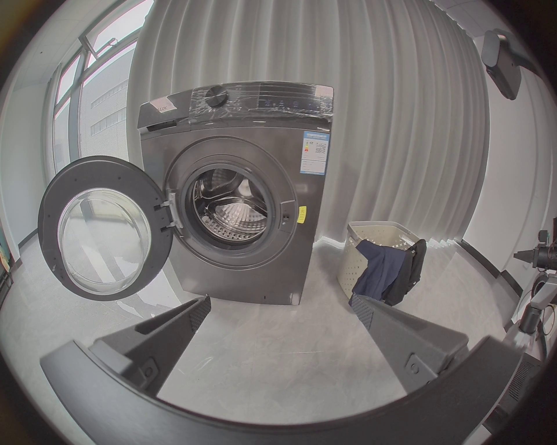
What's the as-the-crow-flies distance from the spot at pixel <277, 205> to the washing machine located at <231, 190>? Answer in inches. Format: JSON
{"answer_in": 14.6}
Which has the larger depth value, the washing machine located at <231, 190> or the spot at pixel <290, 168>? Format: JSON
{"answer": "washing machine located at <231, 190>"}
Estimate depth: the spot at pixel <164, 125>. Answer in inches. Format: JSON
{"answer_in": 12.9}
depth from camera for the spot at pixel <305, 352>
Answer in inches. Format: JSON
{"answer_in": 18.6}
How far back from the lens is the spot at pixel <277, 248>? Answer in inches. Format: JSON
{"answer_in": 20.1}
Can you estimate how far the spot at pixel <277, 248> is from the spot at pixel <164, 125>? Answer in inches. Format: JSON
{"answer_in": 20.9}
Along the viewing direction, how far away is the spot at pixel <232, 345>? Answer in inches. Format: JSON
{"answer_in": 18.9}
